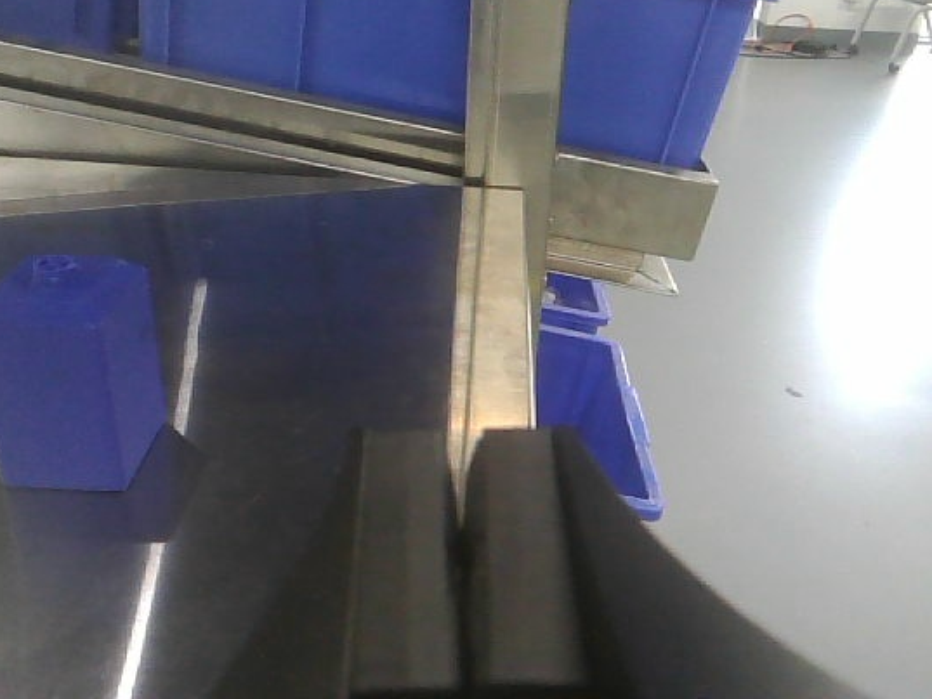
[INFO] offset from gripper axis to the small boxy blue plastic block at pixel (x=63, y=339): left by 5.2 in and down by 2.3 in
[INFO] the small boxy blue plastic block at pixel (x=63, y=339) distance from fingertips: 8.5 in
